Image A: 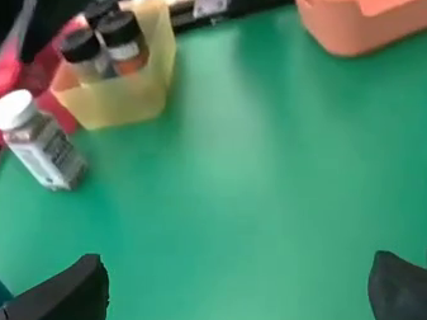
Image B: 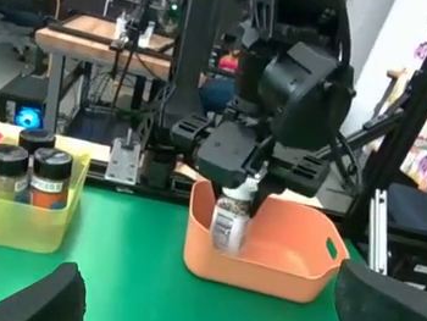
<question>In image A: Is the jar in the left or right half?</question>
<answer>left</answer>
